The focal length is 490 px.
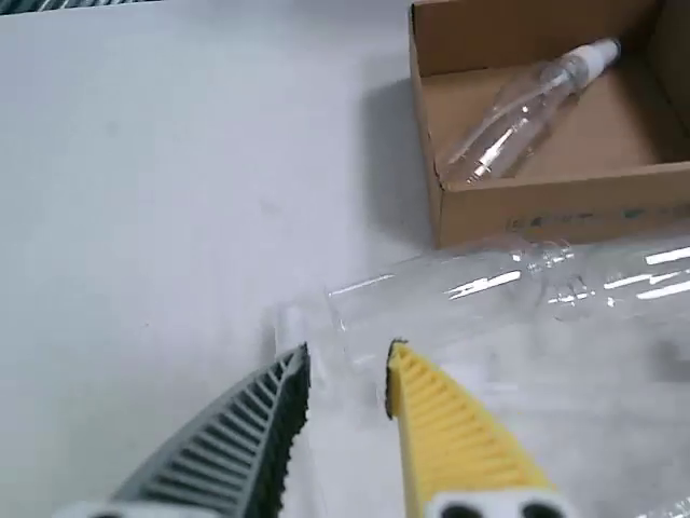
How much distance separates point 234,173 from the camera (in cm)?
32.9

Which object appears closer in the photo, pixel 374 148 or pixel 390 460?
pixel 390 460

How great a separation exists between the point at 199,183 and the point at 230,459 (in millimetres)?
268

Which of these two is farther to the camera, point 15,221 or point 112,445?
point 15,221

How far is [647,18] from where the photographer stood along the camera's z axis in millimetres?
338

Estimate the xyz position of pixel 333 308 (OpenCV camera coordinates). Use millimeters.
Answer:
(-7, 26, 261)

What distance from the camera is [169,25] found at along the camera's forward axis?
1.429 ft

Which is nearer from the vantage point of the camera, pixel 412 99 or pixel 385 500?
pixel 385 500

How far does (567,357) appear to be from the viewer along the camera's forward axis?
23.7cm

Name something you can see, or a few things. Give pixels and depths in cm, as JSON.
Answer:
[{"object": "box", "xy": [539, 212], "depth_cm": 26.0}, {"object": "capped bottle", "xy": [528, 108], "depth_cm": 32.5}]

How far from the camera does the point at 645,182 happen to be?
0.24 meters

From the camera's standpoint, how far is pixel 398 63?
373mm

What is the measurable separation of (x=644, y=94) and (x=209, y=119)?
31.0 cm

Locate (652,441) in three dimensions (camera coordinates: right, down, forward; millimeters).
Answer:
(133, 79, 212)

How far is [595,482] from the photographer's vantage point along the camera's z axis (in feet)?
0.67

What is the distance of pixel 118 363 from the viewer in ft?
0.87

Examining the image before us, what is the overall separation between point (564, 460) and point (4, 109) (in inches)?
18.80

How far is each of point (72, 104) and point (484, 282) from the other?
35.3 cm
